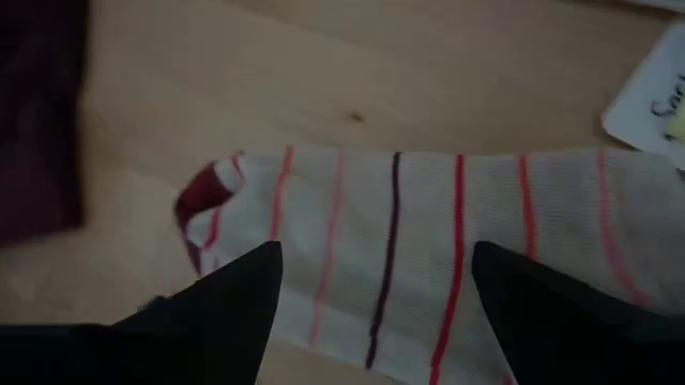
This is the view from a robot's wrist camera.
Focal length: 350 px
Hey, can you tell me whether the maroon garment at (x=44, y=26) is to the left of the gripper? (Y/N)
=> Y
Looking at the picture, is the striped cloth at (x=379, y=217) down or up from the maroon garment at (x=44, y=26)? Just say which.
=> down
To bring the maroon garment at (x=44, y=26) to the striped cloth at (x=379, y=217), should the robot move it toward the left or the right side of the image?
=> right
